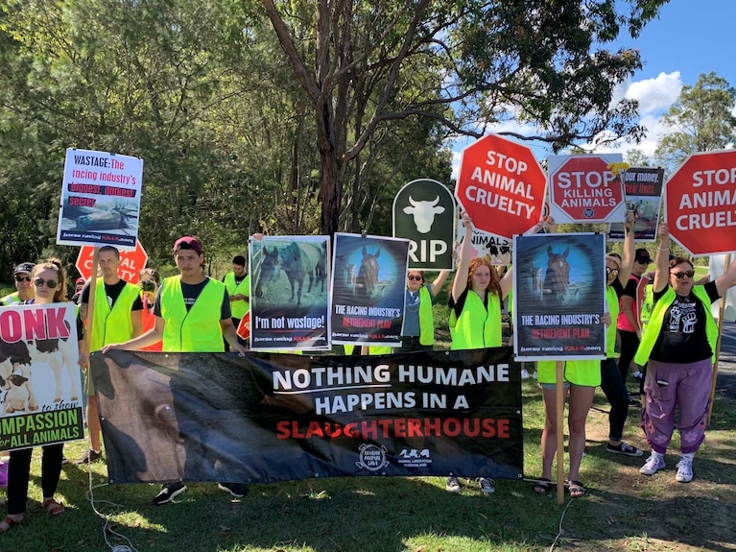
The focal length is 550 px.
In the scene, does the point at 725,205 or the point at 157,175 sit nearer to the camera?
the point at 725,205

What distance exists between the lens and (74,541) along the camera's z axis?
12.4 ft

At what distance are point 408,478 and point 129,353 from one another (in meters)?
2.51

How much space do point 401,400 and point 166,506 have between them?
197 cm

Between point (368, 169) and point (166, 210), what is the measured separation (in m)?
5.48

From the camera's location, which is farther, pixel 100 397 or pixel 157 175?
pixel 157 175

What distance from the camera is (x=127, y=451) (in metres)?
4.24

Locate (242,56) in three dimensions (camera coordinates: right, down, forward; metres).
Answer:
(-3.08, -5.40, 13.69)

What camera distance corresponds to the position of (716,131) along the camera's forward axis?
3864cm

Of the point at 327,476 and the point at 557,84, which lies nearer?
the point at 327,476

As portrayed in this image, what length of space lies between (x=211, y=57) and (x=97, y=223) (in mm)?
10969

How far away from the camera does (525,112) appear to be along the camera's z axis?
37.4 feet

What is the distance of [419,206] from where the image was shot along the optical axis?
5358mm

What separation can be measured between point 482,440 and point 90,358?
121 inches

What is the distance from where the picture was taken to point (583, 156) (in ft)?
15.1

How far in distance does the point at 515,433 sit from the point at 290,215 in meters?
12.3

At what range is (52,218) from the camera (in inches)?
570

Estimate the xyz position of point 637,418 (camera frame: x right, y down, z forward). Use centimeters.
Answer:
(325, 171, 663)

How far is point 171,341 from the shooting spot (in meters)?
4.36

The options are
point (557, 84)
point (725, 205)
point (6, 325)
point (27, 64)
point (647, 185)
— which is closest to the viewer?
point (6, 325)

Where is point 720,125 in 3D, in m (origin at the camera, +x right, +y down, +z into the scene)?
(24.82, -10.61, 38.60)

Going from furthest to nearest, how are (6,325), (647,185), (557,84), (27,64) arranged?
(27,64) → (557,84) → (647,185) → (6,325)

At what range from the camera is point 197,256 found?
4.29 meters
